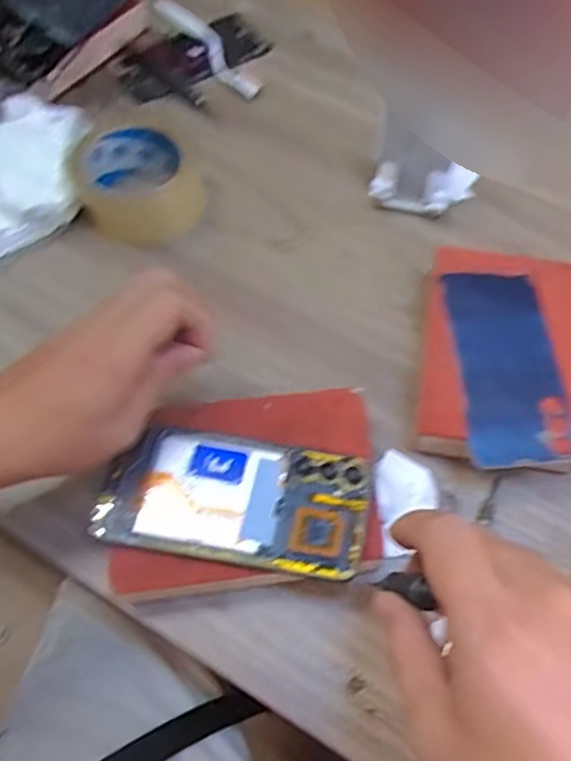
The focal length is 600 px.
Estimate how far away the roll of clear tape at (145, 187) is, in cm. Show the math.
Edges: (69, 179), (201, 179)
Real size across the line of sight ≈ 11.2 cm
Size in the image = 201 - 69 = 132 px
Depth = focal length * real size / size in the image = 600 * 11.2 / 132 = 50.9 cm
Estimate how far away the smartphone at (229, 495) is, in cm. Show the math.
Edges: (105, 480), (366, 522)
Real size across the line of sight ≈ 16.0 cm
Size in the image = sqrt((366 - 105)^2 + (522 - 480)^2) = 264 px
Depth = focal length * real size / size in the image = 600 * 16.0 / 264 = 36.4 cm
